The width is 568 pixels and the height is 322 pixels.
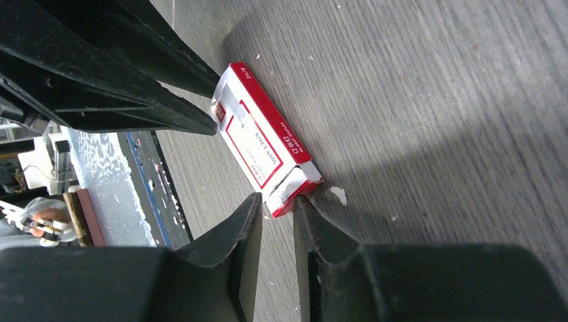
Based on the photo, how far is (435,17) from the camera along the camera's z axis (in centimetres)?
9.2

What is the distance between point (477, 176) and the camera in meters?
0.094

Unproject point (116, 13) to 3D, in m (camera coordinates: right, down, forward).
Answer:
(-0.077, -0.068, 0.134)

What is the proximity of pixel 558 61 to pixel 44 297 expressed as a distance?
0.368ft

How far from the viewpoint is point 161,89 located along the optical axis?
0.465 ft

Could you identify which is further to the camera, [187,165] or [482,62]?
[187,165]

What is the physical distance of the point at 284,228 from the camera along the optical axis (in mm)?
174

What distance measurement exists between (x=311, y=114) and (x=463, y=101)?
63 mm

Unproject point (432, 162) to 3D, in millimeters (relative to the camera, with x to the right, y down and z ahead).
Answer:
(52, 0, 103)

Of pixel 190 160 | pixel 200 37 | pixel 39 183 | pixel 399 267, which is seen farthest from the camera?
pixel 39 183

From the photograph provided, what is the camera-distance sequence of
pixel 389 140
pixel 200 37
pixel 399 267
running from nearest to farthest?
pixel 399 267 → pixel 389 140 → pixel 200 37

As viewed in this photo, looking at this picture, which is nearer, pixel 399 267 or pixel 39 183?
pixel 399 267

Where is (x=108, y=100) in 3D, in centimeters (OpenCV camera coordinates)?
(-8.8, -3.0, 14.7)

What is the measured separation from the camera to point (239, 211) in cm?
11.5

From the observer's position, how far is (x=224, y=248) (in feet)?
0.257

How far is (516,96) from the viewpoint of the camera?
8.2 cm

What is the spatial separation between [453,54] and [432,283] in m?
0.084

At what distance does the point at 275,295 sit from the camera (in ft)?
0.652

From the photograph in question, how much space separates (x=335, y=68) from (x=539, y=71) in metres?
0.066

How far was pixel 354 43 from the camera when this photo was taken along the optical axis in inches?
4.48

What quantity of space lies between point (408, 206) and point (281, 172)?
0.059 m

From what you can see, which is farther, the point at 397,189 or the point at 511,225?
the point at 397,189

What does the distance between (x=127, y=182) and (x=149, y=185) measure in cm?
7.6
